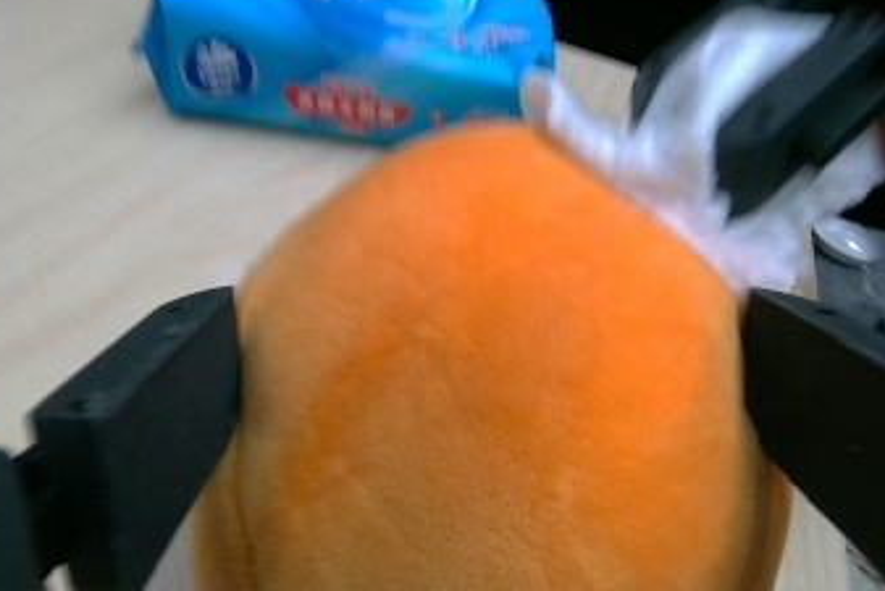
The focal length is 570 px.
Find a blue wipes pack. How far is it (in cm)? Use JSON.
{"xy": [371, 51], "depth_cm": 26.1}
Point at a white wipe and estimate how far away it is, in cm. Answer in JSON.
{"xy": [655, 158], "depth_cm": 9.5}
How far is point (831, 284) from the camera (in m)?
1.379
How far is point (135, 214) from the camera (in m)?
0.236
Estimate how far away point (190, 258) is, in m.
0.222
